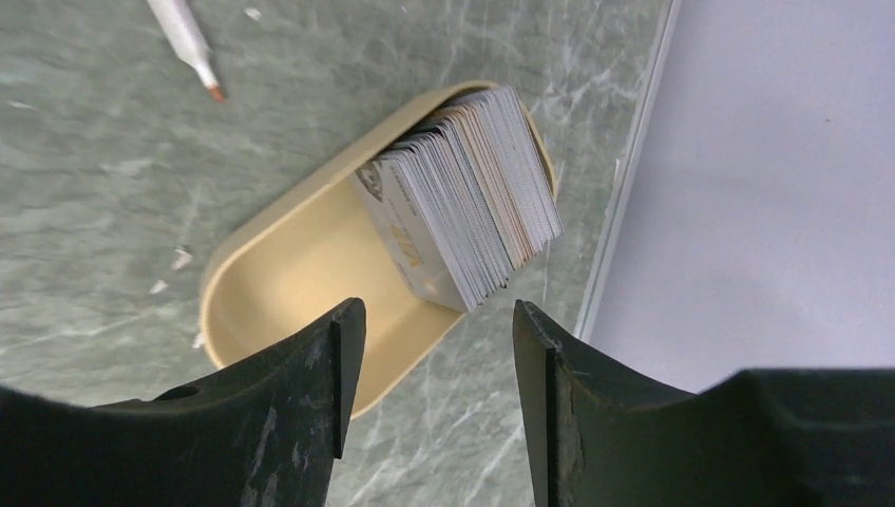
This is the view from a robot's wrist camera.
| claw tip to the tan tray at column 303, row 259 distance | 11.4 centimetres |
